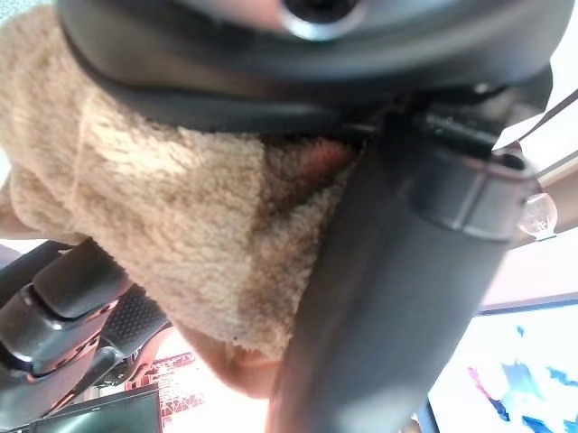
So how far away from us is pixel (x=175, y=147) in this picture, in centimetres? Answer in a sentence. The estimated depth of pixel (x=175, y=147) from the camera is 6.2 cm.
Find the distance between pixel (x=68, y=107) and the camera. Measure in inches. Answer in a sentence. Pixel (x=68, y=107) sits 2.6 in from the camera.
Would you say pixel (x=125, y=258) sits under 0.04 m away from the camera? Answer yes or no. no
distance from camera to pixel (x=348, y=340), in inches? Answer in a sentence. Looking through the camera, pixel (x=348, y=340) is about 2.3 in away.
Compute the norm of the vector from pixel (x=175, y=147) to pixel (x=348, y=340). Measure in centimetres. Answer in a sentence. The direct distance between pixel (x=175, y=147) and pixel (x=348, y=340) works out to 5.7 cm.
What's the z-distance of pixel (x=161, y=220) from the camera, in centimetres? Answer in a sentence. The distance between the lens and pixel (x=161, y=220) is 6.6 cm.
